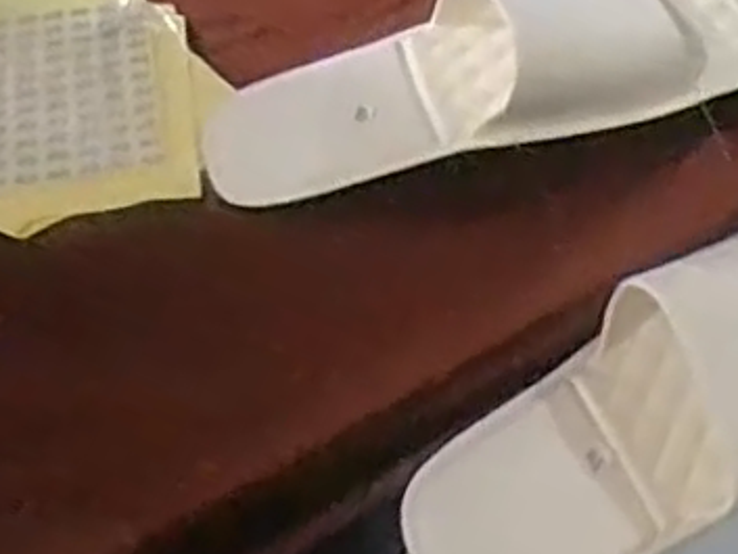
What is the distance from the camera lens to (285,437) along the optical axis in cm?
56.2

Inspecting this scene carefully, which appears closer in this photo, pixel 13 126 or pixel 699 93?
pixel 699 93

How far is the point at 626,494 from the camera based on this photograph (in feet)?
1.832

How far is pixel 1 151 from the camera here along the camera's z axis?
60.8 centimetres

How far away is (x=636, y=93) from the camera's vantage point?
22.04 inches

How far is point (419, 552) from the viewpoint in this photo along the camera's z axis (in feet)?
1.741

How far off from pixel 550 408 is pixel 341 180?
141 millimetres

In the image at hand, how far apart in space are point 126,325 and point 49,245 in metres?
0.057

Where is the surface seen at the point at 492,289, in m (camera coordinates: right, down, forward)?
(0.058, 0.006, 0.574)

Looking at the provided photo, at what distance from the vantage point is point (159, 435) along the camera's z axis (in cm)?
54.5

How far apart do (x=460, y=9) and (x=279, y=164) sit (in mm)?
133

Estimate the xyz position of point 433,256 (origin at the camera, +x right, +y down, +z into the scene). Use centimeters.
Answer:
(3.1, -1.0, 57.8)

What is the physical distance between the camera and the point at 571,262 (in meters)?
0.573

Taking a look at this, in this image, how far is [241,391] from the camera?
0.560 m

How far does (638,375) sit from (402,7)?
0.287 m

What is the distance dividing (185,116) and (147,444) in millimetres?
171

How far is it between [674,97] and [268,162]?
19.3 cm

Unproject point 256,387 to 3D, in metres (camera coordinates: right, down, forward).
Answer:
(-0.048, 0.048, 0.562)

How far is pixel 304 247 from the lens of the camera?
0.578m
